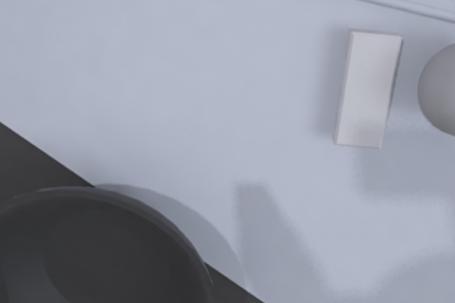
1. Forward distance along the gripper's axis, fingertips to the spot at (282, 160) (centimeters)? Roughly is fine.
16 centimeters.
